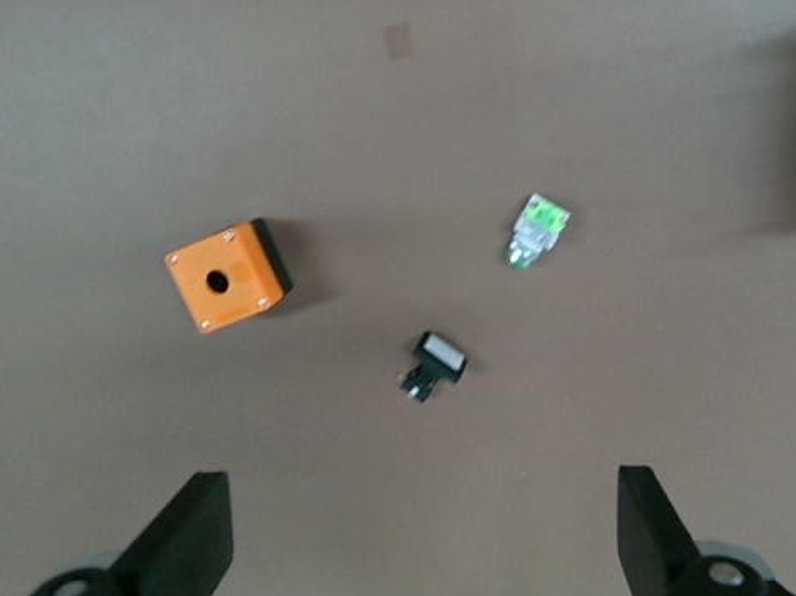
width (the orange box at x=229, y=275) (inches) = 3.6
viewer distance to the orange box at x=229, y=275 (inches) = 22.4
